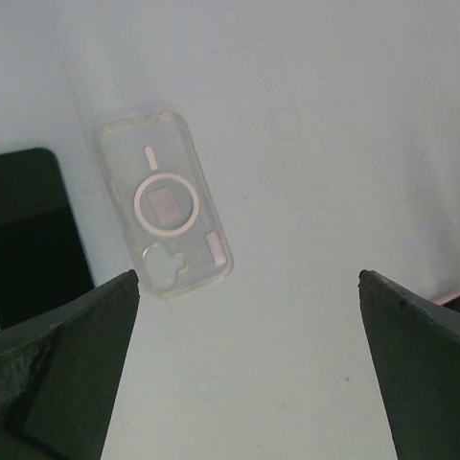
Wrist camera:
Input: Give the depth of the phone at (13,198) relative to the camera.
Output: I'd say 274 millimetres.
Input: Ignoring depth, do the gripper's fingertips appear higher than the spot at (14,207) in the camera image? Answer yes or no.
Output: No.
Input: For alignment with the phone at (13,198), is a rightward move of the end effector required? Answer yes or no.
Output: No
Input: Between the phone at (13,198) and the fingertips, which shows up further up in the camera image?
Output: The phone at (13,198) is further up in the camera image.
